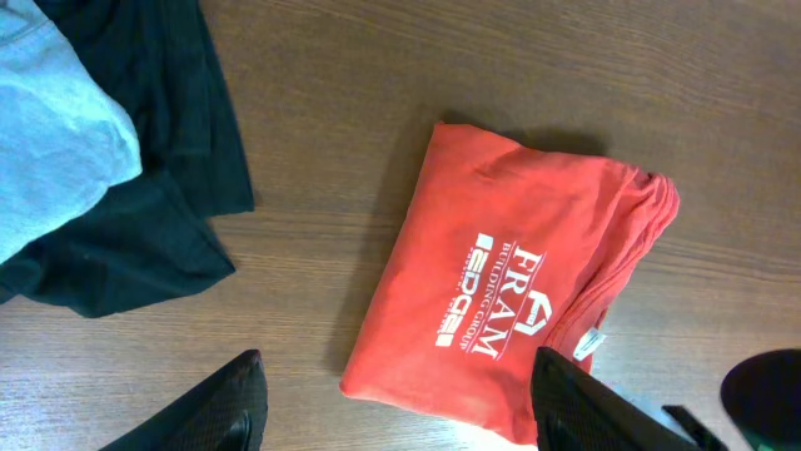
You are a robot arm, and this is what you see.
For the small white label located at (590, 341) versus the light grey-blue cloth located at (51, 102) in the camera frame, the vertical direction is down.
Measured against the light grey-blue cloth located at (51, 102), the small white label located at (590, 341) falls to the right in the image.
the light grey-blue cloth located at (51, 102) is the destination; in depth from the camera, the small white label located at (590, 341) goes closer
